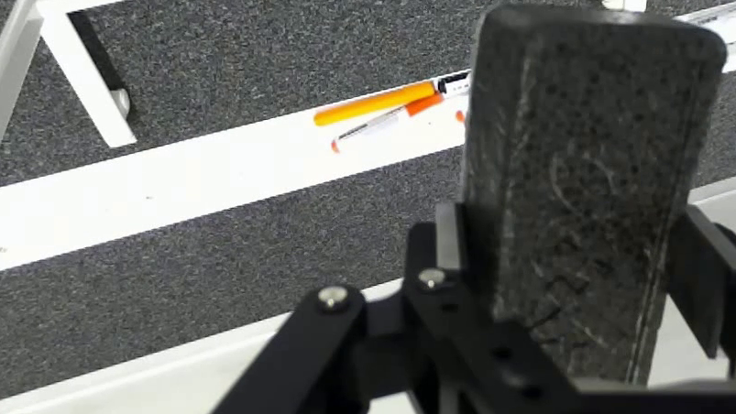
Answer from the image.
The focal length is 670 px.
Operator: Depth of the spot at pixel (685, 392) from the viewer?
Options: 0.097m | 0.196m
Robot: 0.097m
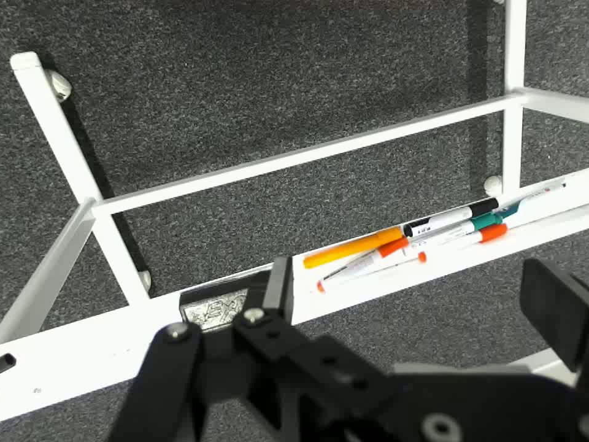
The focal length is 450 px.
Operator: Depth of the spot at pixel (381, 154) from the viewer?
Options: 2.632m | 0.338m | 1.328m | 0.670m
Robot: 1.328m
